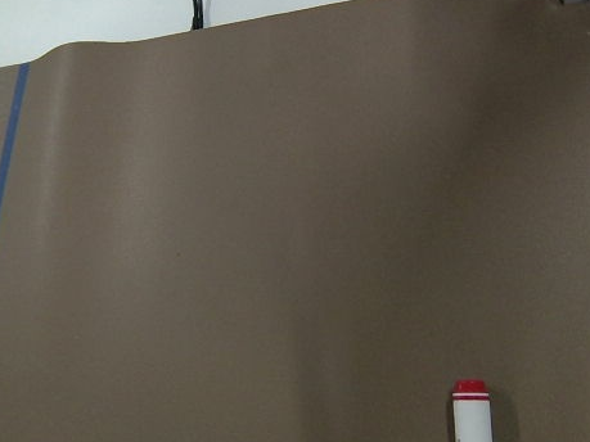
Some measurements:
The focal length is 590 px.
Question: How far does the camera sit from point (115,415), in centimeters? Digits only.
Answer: 33.3

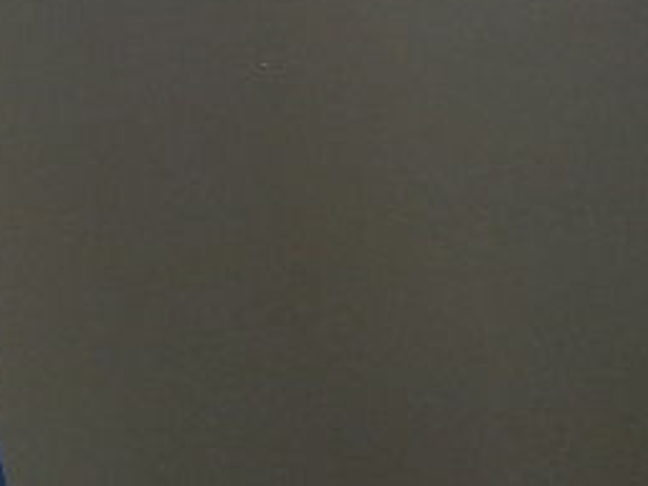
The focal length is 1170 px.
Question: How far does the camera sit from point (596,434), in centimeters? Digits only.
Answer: 54.3

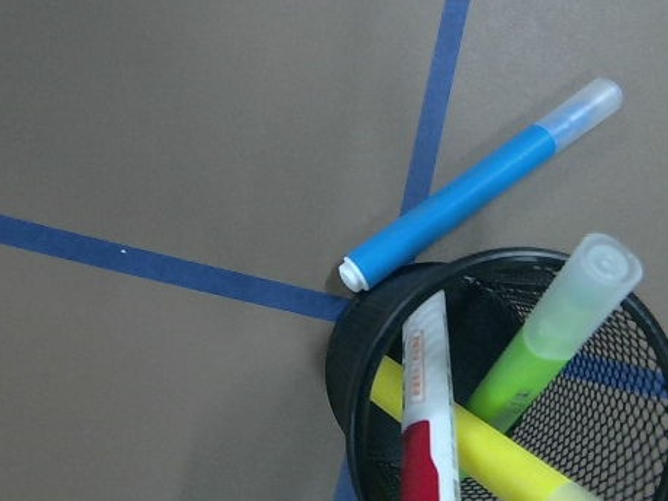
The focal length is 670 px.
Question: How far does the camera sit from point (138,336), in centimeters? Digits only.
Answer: 25.4

